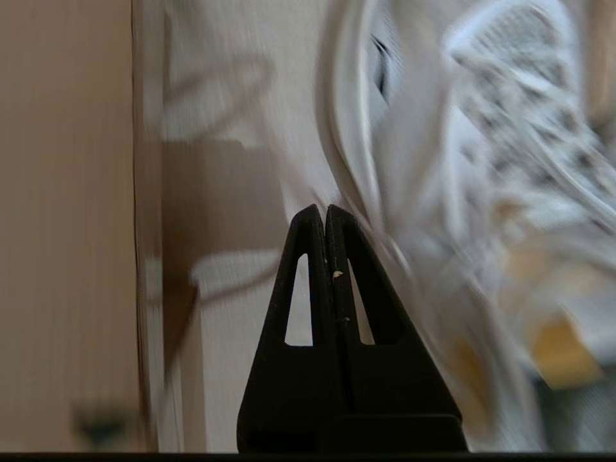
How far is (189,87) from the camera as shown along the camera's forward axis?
206mm

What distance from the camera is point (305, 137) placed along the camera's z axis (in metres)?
0.213

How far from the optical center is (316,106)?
8.30 inches

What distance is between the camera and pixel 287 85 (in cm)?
21.0

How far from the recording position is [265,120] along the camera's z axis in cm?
21.3

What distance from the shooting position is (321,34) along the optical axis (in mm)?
205

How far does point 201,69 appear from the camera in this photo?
205mm

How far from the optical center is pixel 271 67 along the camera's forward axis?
0.208 m
